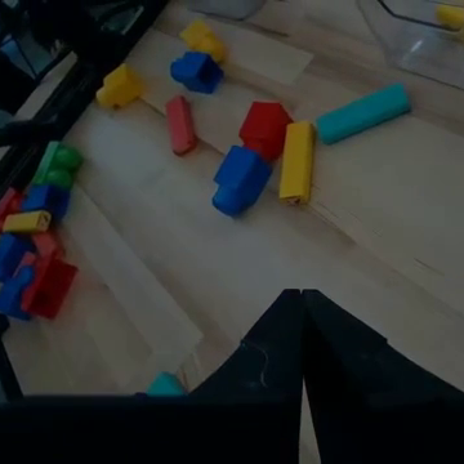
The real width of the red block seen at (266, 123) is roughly 40 millimeters.
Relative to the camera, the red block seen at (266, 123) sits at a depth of 375 millimeters.
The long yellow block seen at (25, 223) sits 512 millimeters from the camera.
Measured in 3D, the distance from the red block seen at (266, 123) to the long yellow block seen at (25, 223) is 337 millimeters.
